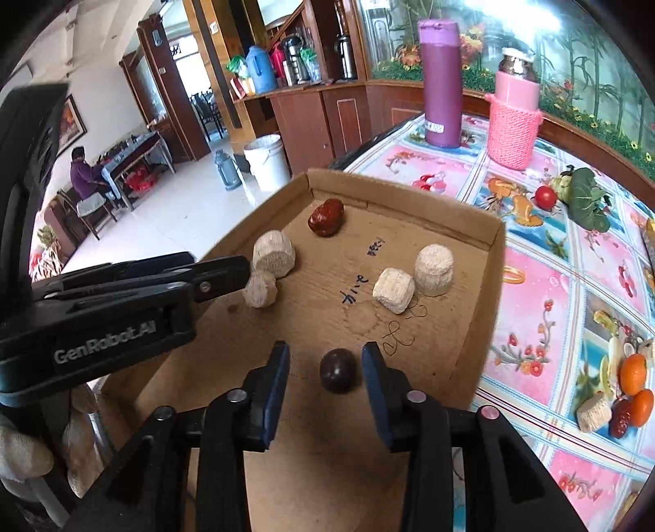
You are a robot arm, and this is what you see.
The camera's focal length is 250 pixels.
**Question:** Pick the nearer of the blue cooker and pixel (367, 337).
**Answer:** I can't find the blue cooker in this picture.

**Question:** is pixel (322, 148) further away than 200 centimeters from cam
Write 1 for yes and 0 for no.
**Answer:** 0

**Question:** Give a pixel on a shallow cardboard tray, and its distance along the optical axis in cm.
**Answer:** (491, 261), 16.7 centimeters

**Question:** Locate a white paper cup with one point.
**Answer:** This photo doesn't show any white paper cup.

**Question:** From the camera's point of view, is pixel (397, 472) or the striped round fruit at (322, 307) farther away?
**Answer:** I can't answer that: there isn't a striped round fruit in the photo.

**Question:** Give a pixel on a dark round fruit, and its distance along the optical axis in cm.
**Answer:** (338, 369), 13.1 centimeters

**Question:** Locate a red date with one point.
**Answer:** (326, 216)

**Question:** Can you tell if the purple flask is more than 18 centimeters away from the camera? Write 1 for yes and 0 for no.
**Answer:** 1

